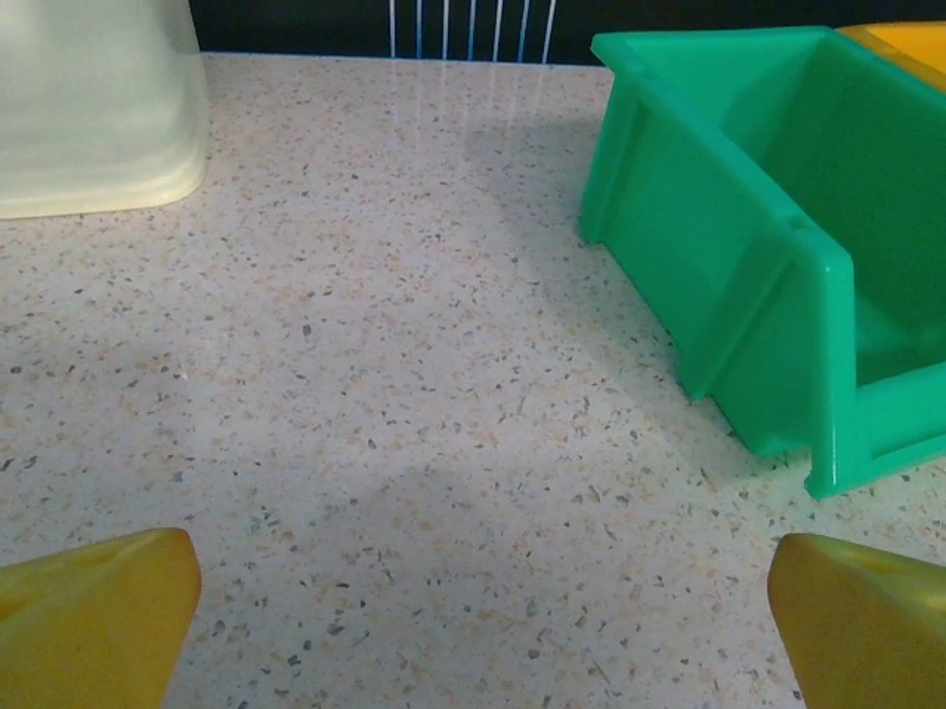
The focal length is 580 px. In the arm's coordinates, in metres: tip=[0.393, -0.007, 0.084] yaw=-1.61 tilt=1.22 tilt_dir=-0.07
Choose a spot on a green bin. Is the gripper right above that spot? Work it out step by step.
Green bin: at (766, 188)
Spot straight below the gripper: (454, 679)
Offset right in the picture ≈ 0.082 m
Offset up in the picture ≈ 0.111 m
Picture right, in the arm's axes = (cos(yaw), sin(yaw)) = (cos(-1.61), sin(-1.61)) = (-0.039, -0.999)
Picture up, in the arm's axes = (-sin(yaw), cos(yaw)) = (0.999, -0.039)
Move = offset right * picture right + offset up * picture up = 0.082 * (-0.039, -0.999) + 0.111 * (0.999, -0.039) = (0.108, -0.086) m
Goal = tip + move = (0.393, -0.007) + (0.108, -0.086) = (0.501, -0.093) m
Length of the move = sqrt(0.108^2 + (-0.086)^2) = 0.138 m
Lined up (within 0.02 m)? 0.138 >= 0.02, so no
